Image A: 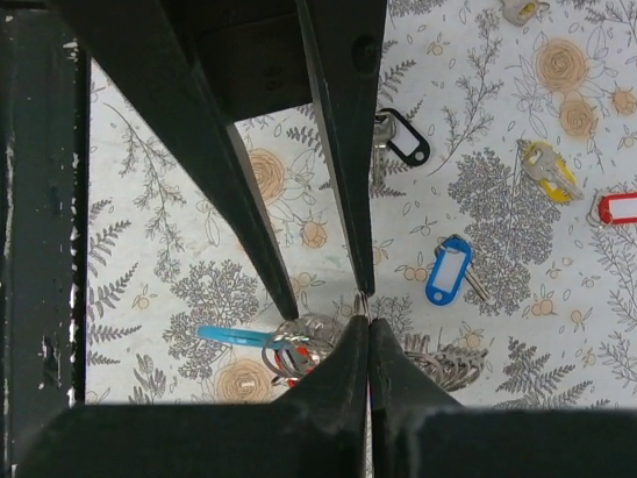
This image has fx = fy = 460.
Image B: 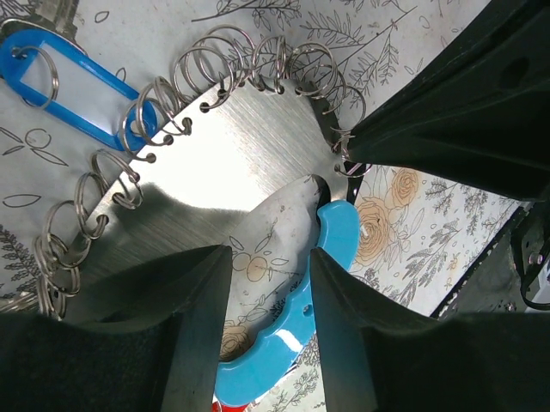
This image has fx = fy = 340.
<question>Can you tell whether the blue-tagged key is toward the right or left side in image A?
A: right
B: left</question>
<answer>A</answer>
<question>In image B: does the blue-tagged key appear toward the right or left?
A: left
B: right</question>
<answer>A</answer>
